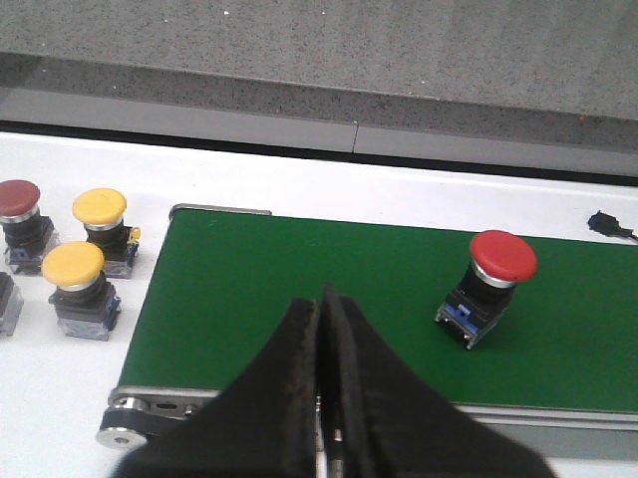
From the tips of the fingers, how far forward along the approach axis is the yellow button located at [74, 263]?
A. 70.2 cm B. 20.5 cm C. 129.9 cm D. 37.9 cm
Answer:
B
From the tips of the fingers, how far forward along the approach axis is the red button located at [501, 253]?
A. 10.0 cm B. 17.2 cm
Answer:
B
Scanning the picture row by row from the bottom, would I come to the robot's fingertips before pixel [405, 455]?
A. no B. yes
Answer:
A
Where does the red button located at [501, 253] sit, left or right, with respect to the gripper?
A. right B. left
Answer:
A
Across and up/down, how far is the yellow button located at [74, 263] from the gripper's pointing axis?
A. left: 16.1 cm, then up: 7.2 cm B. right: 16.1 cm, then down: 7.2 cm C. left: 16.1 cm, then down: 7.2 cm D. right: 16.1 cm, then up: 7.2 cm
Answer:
C
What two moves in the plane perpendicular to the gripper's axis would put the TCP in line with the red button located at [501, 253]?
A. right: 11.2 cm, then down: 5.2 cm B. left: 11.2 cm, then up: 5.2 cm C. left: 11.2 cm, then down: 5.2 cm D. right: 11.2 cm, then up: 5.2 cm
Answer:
A
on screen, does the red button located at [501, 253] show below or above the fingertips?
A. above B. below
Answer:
A
